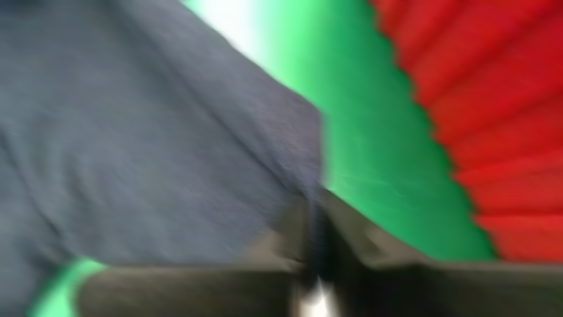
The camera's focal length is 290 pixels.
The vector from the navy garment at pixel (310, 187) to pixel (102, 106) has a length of 14.6 cm.
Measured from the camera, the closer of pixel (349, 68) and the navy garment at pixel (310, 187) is the navy garment at pixel (310, 187).
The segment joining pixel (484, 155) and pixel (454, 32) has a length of 7.7 cm.
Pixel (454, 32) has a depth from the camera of 16.0 cm.
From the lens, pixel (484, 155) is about 17.6 cm away.
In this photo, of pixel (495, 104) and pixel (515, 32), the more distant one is pixel (495, 104).
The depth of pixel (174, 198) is 16.1 cm.
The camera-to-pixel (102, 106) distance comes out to 17.4 cm.
